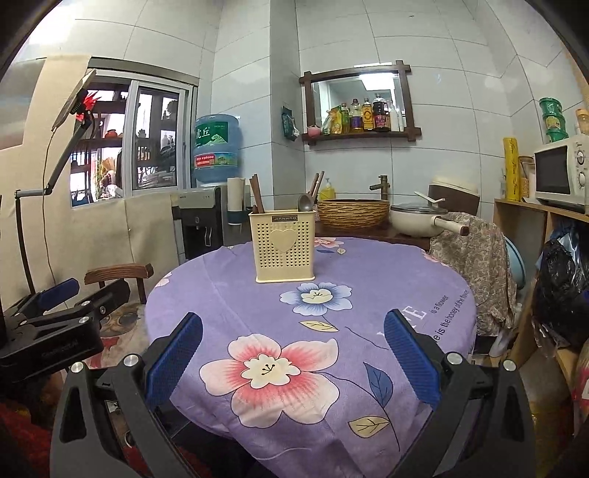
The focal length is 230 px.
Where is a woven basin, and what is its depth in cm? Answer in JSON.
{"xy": [336, 213], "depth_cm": 104.3}
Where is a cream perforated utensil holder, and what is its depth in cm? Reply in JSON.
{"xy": [283, 236], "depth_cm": 47.8}
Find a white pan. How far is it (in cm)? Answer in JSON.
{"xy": [412, 220], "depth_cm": 84.6}
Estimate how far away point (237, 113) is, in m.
1.19
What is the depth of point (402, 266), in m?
0.53
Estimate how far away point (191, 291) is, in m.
0.46
